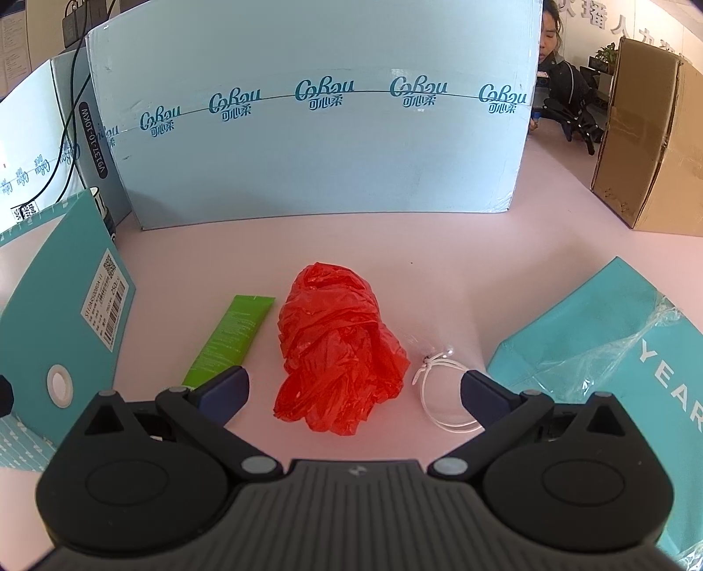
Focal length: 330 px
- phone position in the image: Not visible
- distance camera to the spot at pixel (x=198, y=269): 285 mm
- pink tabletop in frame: Yes
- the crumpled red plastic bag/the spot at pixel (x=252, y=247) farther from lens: The spot at pixel (x=252, y=247)
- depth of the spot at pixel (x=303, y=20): 200 mm
